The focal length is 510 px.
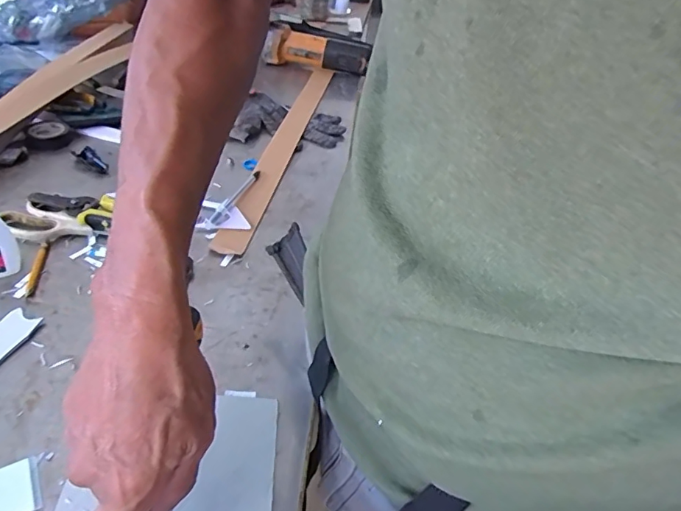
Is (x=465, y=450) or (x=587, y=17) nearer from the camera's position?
(x=587, y=17)

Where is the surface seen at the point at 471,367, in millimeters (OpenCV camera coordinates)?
(57, 49, 230)

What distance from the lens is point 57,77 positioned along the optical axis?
2.403 ft

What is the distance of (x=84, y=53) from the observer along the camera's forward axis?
0.840 metres

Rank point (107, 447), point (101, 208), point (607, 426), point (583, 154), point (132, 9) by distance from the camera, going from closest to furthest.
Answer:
point (583, 154)
point (607, 426)
point (107, 447)
point (101, 208)
point (132, 9)

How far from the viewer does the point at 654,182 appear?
0.514 feet

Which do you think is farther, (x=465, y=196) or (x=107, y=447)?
(x=107, y=447)

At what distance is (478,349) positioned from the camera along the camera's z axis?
229 mm

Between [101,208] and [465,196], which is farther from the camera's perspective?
[101,208]

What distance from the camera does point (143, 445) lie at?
241 mm

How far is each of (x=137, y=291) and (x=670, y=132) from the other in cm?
21.9

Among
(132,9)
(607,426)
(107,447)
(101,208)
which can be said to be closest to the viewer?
(607,426)

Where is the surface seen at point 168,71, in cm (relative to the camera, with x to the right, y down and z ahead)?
(-9.7, -10.4, 28.0)

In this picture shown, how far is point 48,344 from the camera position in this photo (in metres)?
0.411

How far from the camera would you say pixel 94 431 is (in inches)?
9.63

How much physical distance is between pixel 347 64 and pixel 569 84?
94.7 cm

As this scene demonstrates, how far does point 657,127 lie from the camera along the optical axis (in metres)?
0.147

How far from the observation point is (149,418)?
24.2cm

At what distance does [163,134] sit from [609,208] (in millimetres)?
216

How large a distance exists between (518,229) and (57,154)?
651 millimetres

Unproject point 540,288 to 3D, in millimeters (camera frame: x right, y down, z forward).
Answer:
(77, 13, 206)

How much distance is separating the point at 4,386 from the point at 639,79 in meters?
0.437

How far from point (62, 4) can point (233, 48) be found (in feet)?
2.863
